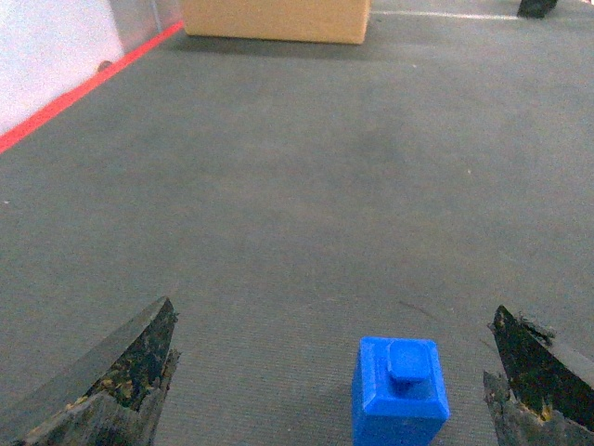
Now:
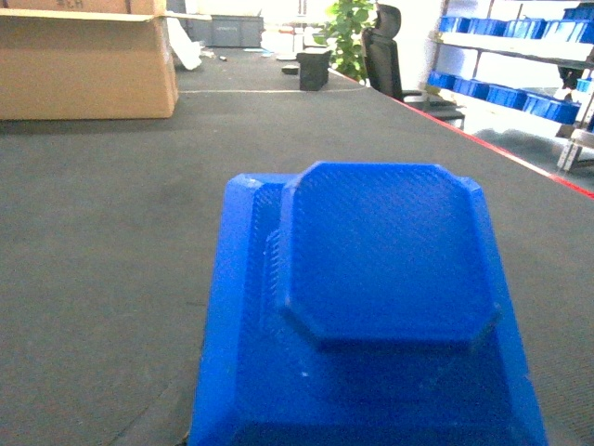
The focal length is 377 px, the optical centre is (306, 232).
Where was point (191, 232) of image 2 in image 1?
[397, 201]
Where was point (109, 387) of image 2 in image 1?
[316, 395]
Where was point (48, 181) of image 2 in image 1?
[244, 109]
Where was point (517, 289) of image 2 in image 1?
out of view
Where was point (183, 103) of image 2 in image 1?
[374, 27]
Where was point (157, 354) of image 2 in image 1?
hidden
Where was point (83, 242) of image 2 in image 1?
[281, 191]
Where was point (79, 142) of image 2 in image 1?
[271, 66]
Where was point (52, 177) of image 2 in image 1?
[248, 105]
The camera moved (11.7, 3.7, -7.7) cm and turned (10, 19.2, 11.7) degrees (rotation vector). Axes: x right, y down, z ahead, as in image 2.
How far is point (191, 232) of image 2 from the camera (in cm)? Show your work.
Same point in image 1: (397, 201)
Lens distortion: small
With the camera's turn undone = (397, 201) rotated by (-10, -19.2, -11.7) degrees = (268, 262)
Shift in x = 268 - 191 = 77 px
Pixels from centre = 268 - 306 = -38 px
Depth = (focal length * move right - pixels from centre * move ahead) / shift = (377 * 11.7 - (-38) * (-7.7)) / 77 = (4410.9 - 292.6) / 77 = 4118.3 / 77 = 53.5 cm
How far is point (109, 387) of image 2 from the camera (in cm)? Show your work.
Same point in image 1: (316, 395)
Lens distortion: small
With the camera's turn undone = (316, 395) rotated by (-10, -19.2, -11.7) degrees = (227, 496)
Shift in x = 227 - 109 = 118 px
Pixels from centre = 227 - 306 = -79 px
Depth = (focal length * move right - pixels from centre * move ahead) / shift = (377 * 11.7 - (-79) * (-7.7)) / 118 = (4410.9 - 608.3) / 118 = 3802.6 / 118 = 32.2 cm
